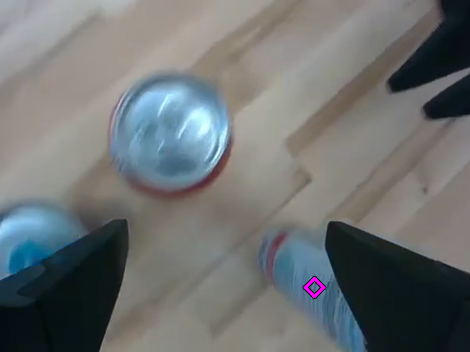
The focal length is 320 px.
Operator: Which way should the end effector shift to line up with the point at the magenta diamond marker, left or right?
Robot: right
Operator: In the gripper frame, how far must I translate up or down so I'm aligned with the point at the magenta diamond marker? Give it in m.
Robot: 0.053 down
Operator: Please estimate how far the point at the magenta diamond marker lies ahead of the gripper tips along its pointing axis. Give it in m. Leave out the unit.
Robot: 0.038
